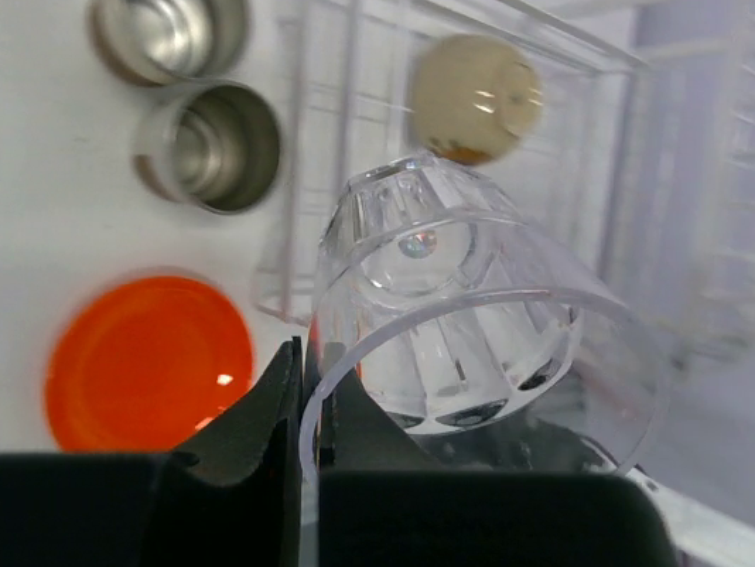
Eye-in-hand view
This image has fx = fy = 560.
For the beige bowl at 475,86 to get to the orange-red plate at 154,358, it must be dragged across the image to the left.
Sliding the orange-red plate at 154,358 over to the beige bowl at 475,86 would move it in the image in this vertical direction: up.
